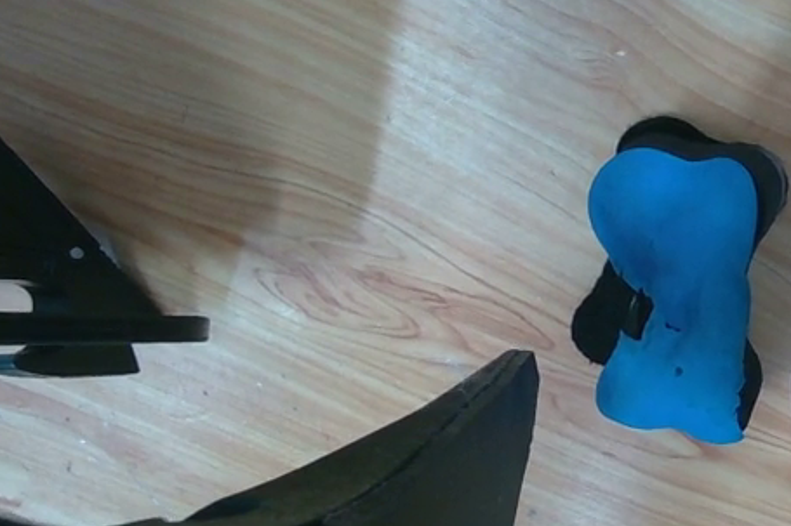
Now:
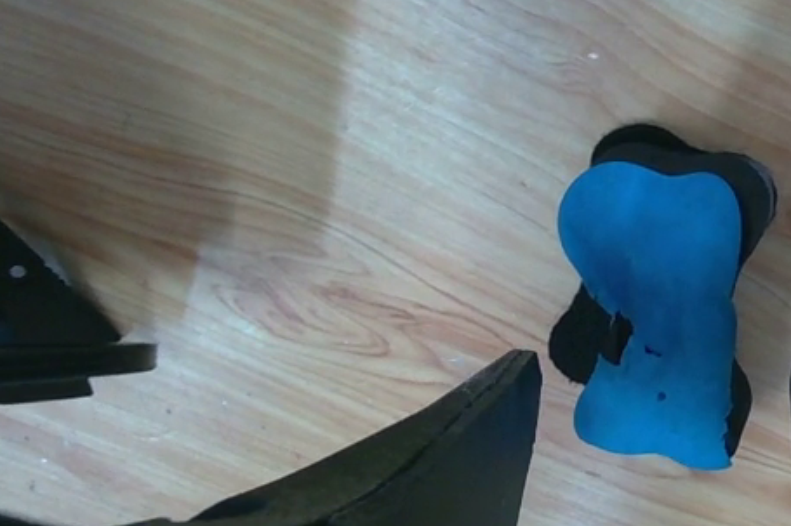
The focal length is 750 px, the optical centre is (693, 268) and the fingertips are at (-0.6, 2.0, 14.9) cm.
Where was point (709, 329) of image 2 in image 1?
[725, 306]
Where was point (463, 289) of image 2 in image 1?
[492, 273]
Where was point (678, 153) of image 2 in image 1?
[698, 143]
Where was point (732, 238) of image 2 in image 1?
[748, 220]
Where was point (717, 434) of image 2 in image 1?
[730, 408]
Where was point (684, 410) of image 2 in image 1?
[699, 384]
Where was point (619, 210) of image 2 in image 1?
[645, 193]
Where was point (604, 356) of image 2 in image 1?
[626, 333]
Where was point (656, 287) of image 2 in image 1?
[676, 266]
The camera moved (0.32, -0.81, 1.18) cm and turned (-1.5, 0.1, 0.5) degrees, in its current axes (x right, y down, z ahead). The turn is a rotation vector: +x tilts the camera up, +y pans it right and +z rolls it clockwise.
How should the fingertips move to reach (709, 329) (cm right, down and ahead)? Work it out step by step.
Same point in image 1: (725, 306)
Lens distortion: small
With the camera's turn undone = (725, 306) rotated by (1.5, -0.1, -0.5) degrees = (724, 286)
Shift in y = 286 - 329 = -43 px
Pixels from centre = 286 - 268 = 18 px
Depth = (focal length * move down - pixels from centre * move ahead) / shift = (750 * (-0.81) - 18 * 1.18) / (-43) = (-607.5 - 21.24) / (-43) = -628.74 / (-43) = 14.6 cm
Right of the camera = (x - centre x) * depth / focal length = (709 - 693) * 14.6 / 750 = 0.3 cm
Down from the camera = (y - centre y) * depth / focal length = (329 - 268) * 14.6 / 750 = 1.2 cm
From the fingertips = (right, down, depth) - fingertips = (0.3, 1.2, 14.6) - (-0.6, 2.0, 14.9) = (0.9, -0.8, -0.3) cm
Would the fingertips close on that exact spot? yes
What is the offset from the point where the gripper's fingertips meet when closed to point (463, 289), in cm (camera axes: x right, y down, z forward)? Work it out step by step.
Same point in image 1: (492, 273)
Lens distortion: small
With the camera's turn undone = (492, 273) rotated by (1.5, -0.1, -0.5) degrees = (491, 255)
Shift in y = 255 - 289 = -34 px
Pixels from centre = 255 - 268 = -13 px
Depth = (focal length * move down - pixels from centre * move ahead) / shift = (750 * (-0.81) - (-13) * 1.18) / (-34) = (-607.5 - (-15.34)) / (-34) = -592.16 / (-34) = 17.4 cm
Right of the camera = (x - centre x) * depth / focal length = (463 - 693) * 17.4 / 750 = -5.3 cm
Down from the camera = (y - centre y) * depth / focal length = (289 - 268) * 17.4 / 750 = 0.5 cm
From the fingertips = (right, down, depth) - fingertips = (-5.3, 0.5, 17.4) - (-0.6, 2.0, 14.9) = (-4.7, -1.5, 2.5) cm
Would the fingertips close on that exact spot? no
